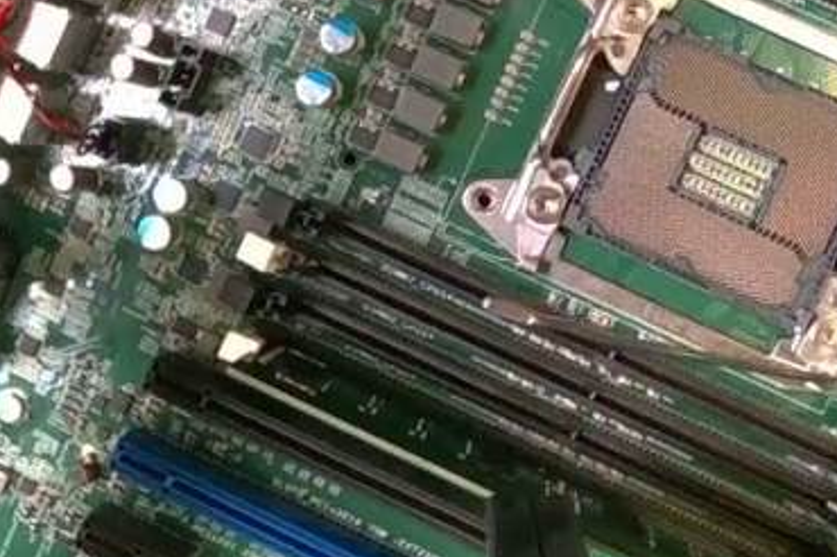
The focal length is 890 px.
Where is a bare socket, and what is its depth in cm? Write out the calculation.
Location: (727, 170)
Edge pixels: (664, 334), (807, 21)
Span in the image = √((807 - 664)² + (334 - 21)²) = 344 px
True span ≈ 7.8 cm
Distance = focal length × true span / span in the image = 890 × 7.8 / 344 = 20.2 cm
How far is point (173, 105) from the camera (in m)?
0.200
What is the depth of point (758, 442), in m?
0.202
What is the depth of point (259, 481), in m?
0.211
